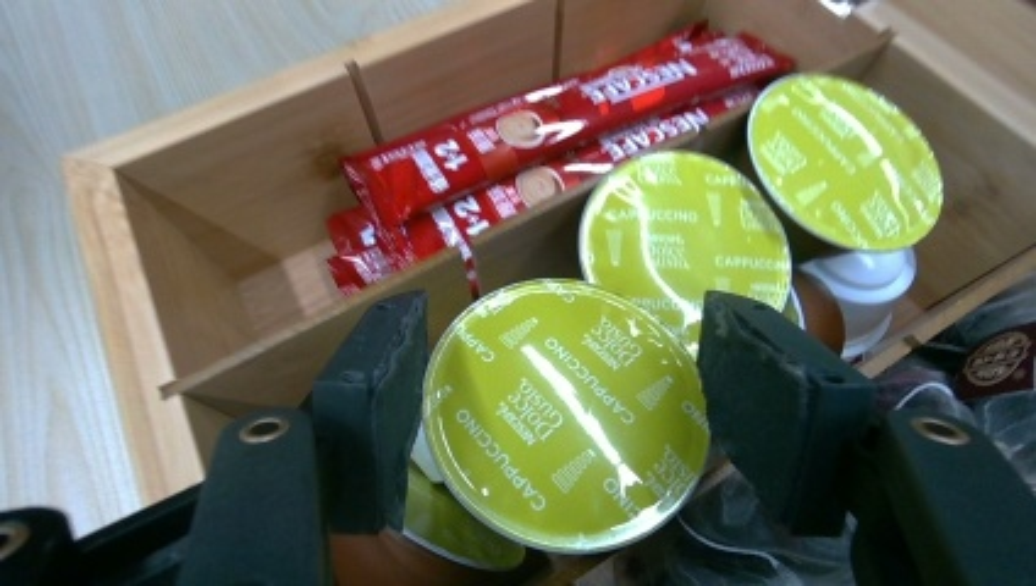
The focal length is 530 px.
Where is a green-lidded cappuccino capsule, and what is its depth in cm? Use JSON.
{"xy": [565, 426], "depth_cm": 8.2}
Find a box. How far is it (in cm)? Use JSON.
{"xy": [206, 191], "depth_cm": 15.7}
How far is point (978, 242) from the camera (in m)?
0.154
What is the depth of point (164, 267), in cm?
13.6
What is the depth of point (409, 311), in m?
0.087
